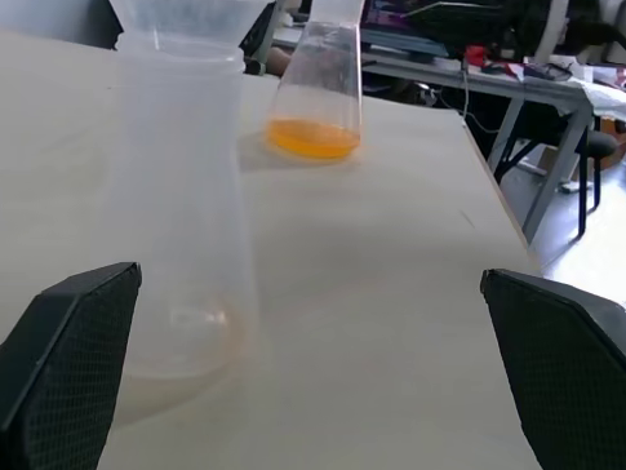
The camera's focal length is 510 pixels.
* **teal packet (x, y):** Teal packet not visible
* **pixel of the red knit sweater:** Not found
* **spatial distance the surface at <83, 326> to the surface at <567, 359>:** 70 millimetres
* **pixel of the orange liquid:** <310, 138>
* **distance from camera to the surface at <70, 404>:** 65 millimetres
